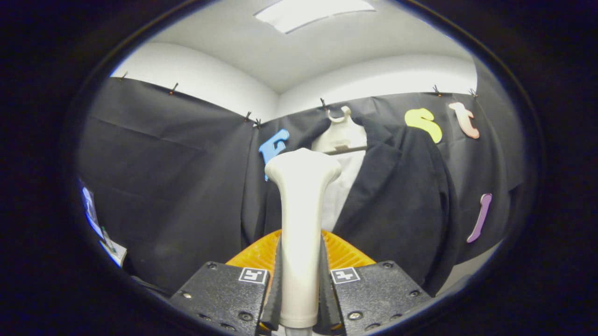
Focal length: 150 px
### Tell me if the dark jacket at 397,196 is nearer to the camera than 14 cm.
no

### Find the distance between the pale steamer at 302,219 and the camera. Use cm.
That's 12.0 cm.

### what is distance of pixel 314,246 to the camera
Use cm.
That's 10.6 cm.

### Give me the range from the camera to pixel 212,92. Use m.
Its depth is about 1.102 m.

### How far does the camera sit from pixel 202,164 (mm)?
It's about 743 mm away.

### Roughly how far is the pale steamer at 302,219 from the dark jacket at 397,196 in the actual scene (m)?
Around 0.178 m.

